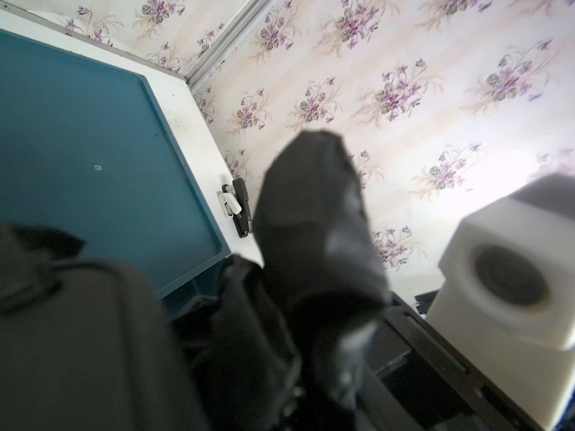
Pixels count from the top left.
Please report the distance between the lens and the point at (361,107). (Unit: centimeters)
70.1
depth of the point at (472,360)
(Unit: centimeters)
11.7
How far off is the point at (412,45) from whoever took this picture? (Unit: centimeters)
64.1
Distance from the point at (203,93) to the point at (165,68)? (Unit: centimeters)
14.5
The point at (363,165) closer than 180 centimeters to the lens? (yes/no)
yes
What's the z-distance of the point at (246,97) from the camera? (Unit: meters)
0.783
